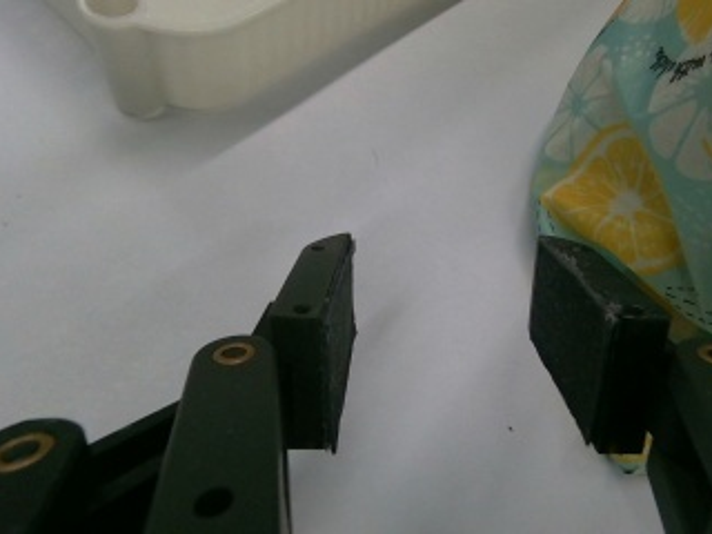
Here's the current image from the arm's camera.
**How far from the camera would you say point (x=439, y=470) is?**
Somewhere near 13.5 cm.

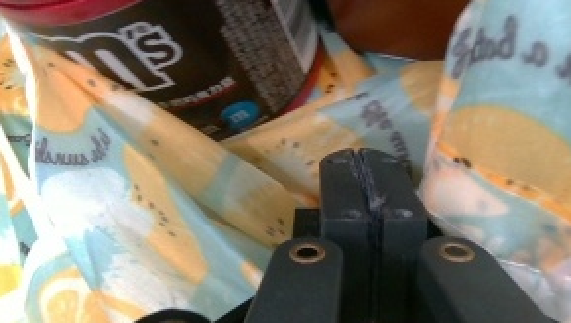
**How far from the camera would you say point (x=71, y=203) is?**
Somewhere near 12.0 cm.

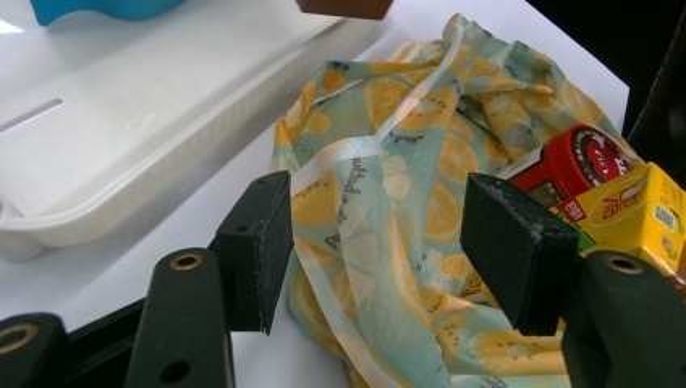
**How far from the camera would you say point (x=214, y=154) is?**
Somewhere near 19.9 cm.

